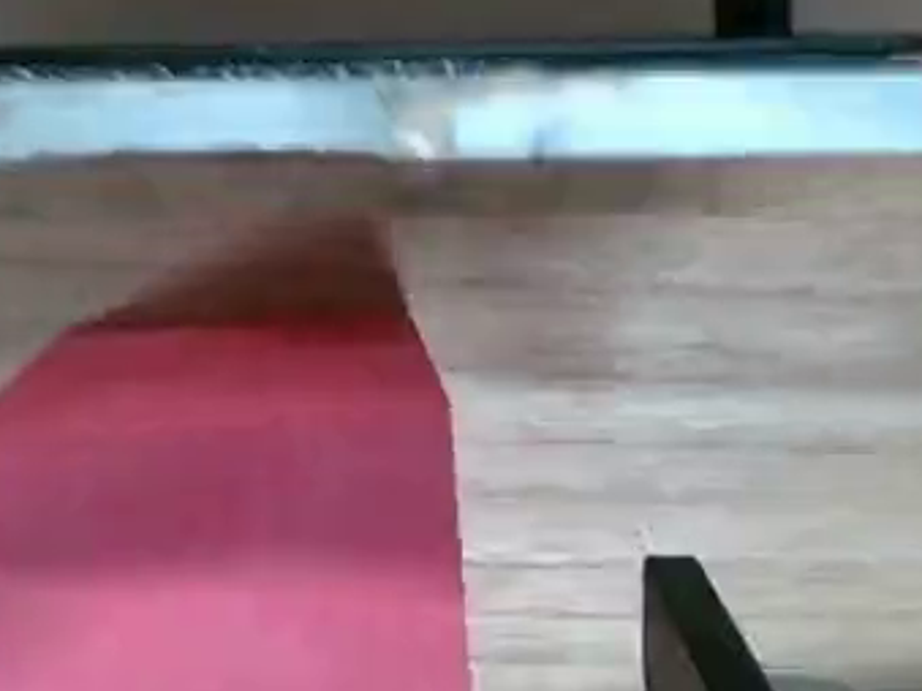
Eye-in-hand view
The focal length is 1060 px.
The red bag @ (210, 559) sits 11.4 centimetres from the camera.
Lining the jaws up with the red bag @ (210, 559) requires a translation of 1.2 centimetres to the left and 2.0 centimetres up.
